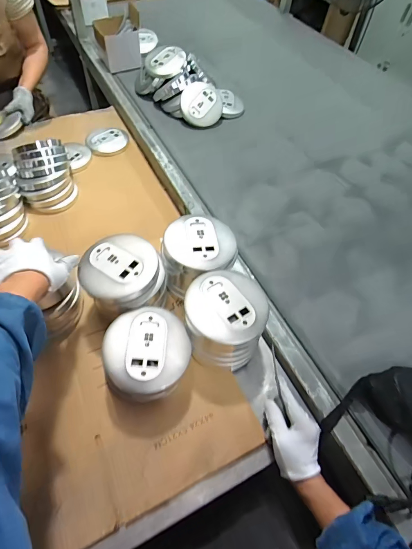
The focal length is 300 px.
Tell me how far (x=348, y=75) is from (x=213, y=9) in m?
0.714

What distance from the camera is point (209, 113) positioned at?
0.872m

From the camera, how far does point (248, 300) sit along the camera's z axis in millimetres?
483

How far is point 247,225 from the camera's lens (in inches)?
27.91

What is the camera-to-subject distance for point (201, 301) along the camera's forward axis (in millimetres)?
471

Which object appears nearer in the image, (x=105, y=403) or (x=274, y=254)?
(x=105, y=403)

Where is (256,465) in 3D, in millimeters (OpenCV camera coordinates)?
(76, 293, 462)

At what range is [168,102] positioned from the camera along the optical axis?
910 millimetres

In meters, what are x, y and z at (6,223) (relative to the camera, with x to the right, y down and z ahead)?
(-0.469, -0.119, 0.692)

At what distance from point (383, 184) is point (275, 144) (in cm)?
29.0

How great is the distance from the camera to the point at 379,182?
2.626ft

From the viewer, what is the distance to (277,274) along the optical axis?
2.089 ft

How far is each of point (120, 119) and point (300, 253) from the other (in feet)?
2.378

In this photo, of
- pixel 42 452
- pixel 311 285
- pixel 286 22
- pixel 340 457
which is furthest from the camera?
pixel 286 22

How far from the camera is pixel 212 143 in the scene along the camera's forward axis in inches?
33.35

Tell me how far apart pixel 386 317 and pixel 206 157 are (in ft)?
1.885

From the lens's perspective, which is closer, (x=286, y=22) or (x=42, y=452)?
(x=42, y=452)

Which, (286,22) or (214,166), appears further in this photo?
(286,22)

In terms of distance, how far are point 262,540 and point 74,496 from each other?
0.288 meters

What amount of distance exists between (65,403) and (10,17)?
108.0 centimetres

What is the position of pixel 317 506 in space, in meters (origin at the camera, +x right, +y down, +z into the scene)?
(0.146, 0.307, 0.403)

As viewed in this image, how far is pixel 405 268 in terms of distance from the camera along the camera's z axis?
65.2 cm

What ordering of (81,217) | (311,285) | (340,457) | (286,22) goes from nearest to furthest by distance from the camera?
(340,457)
(311,285)
(81,217)
(286,22)
